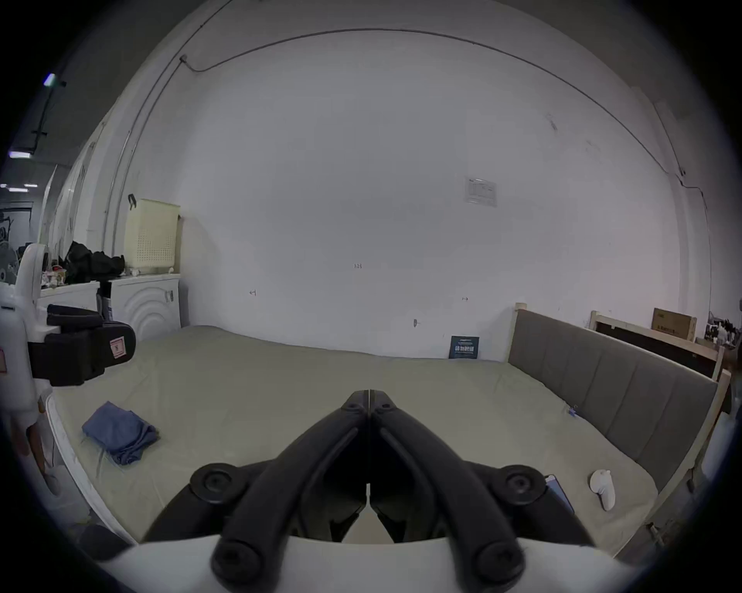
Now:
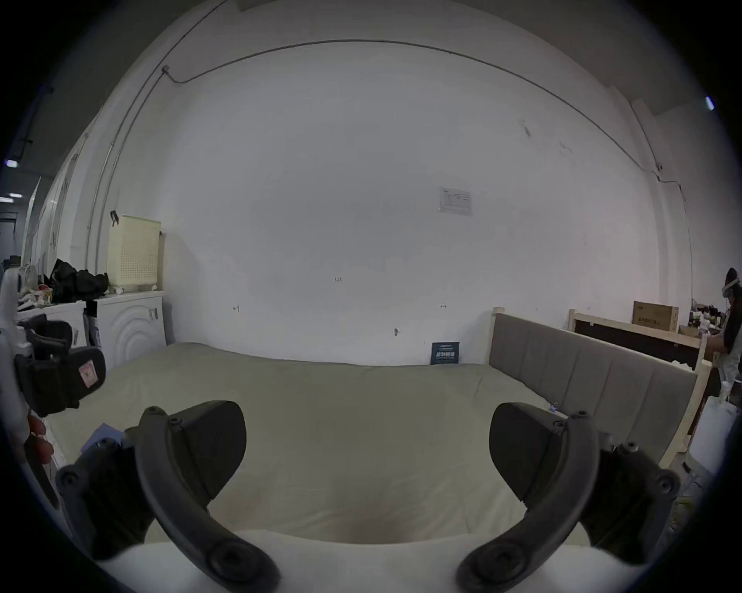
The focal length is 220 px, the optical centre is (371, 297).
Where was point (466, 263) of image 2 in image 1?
[490, 256]
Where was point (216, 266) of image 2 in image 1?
[234, 250]
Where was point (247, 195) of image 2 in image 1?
[268, 180]
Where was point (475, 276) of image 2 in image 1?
[498, 270]
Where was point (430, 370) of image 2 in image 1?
[448, 364]
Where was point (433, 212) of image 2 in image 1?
[457, 201]
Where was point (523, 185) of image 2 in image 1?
[549, 179]
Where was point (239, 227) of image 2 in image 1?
[258, 212]
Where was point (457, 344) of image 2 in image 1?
[477, 339]
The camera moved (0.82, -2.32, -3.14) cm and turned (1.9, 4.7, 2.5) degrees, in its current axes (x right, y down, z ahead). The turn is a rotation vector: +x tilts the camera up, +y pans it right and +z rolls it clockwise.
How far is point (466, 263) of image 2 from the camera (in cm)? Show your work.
In image 1: (490, 256)
Lens distortion: too large to triangulate
Depth ≈ 122.5 cm
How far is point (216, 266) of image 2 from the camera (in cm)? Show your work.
In image 1: (234, 250)
Lens distortion: too large to triangulate
Depth ≈ 116.2 cm
